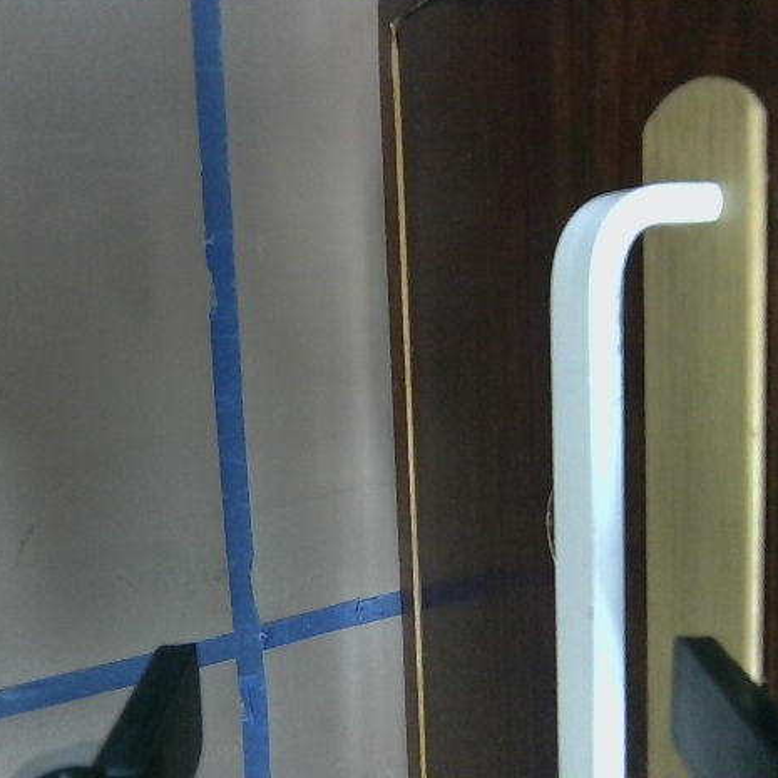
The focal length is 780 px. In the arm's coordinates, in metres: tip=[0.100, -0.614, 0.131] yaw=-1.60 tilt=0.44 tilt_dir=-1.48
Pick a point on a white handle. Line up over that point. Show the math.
White handle: at (598, 238)
Where the gripper would land: (249, 517)
Gap right in the picture ~ 0.022 m
Gap up in the picture ~ 0.084 m
Picture right, in the arm's axes = (cos(yaw), sin(yaw)) = (cos(-1.60), sin(-1.60)) = (-0.029, -1.000)
Picture up, in the arm's axes = (-sin(yaw), cos(yaw)) = (1.000, -0.029)
Move = gap right * picture right + gap up * picture up = 0.022 * (-0.029, -1.000) + 0.084 * (1.000, -0.029) = (0.083, -0.024) m
Target = tip + move = (0.100, -0.614) + (0.083, -0.024) = (0.183, -0.638) m
Distance to move = sqrt(0.083**2 + (-0.024)**2) = 0.086 m
Lined up before the move (within 0.02 m)? 0.086 >= 0.02, so no
